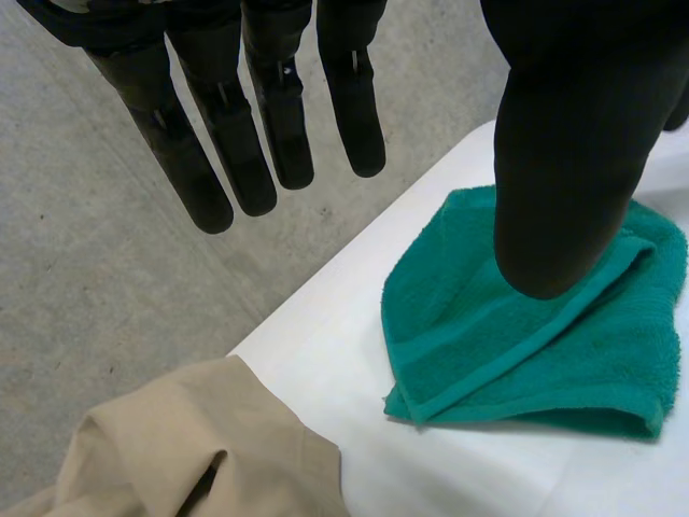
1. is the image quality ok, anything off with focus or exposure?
It's usable but a bit soft, with the black fingers very dark and the white surface quite bright.
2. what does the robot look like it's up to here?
It looks like it's handling or folding cloth, though the photo alone doesn't confirm which.
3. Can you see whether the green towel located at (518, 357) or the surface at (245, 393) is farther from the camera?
surface at (245, 393)
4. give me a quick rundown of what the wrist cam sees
A black robotic hand reaches in from the top of the frame over a white surface with a teal green towel on it. A piece of beige fabric sits at the lower left, partly covering the edge of the white surface. The rest of the background is a plain grey, concrete-like floor.
